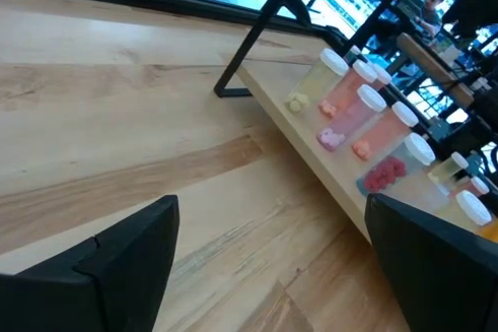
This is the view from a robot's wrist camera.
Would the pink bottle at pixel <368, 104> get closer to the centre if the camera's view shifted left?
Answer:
no
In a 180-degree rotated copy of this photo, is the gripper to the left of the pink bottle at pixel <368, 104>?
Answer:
no
